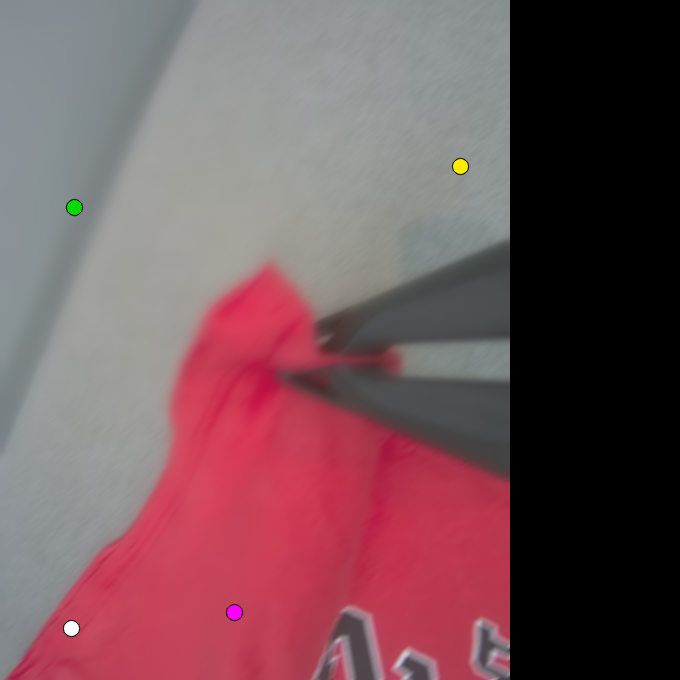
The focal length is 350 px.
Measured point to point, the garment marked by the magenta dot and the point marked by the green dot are 17.1 inches apart.
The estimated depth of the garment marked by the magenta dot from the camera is 6.9 inches.
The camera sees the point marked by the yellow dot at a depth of 7.6 inches.
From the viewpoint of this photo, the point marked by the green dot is 16.3 inches away.
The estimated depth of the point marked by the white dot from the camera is 7.8 inches.
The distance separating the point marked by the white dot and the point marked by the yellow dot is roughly 14.0 inches.
